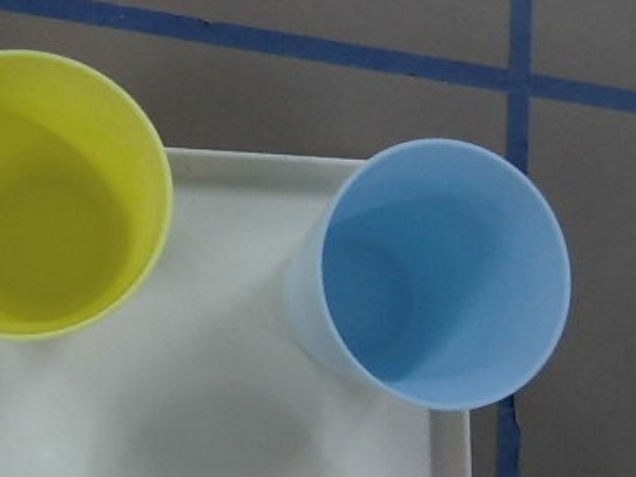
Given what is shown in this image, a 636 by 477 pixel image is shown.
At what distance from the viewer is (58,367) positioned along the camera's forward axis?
0.888 ft

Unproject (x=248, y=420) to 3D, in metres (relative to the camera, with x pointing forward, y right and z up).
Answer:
(0.286, -0.025, -0.067)

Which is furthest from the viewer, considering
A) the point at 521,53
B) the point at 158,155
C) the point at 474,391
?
the point at 521,53

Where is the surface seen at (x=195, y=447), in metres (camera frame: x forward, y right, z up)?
(0.279, -0.044, -0.075)

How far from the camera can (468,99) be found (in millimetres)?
334

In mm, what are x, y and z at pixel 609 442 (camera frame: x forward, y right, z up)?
(326, 117, -82)

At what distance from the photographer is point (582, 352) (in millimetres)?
329

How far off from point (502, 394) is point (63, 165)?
6.34 inches

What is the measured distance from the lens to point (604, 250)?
1.115 ft

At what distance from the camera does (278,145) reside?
309 millimetres

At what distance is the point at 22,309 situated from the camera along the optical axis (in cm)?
25.9

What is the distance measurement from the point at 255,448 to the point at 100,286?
0.08 metres

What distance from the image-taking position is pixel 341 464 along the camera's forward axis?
0.29m

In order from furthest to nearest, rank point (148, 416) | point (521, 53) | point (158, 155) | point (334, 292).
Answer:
1. point (521, 53)
2. point (334, 292)
3. point (148, 416)
4. point (158, 155)

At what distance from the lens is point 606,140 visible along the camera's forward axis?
34.9 centimetres

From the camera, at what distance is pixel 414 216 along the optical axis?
278 mm

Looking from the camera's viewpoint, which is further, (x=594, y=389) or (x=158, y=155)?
(x=594, y=389)

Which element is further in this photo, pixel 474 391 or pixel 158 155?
pixel 474 391

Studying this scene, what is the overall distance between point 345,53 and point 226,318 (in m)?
0.12

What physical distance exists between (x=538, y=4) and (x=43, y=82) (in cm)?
22.4

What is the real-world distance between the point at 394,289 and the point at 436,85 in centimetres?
8.8

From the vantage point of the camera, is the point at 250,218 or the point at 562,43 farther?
the point at 562,43

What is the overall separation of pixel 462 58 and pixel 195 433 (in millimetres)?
186
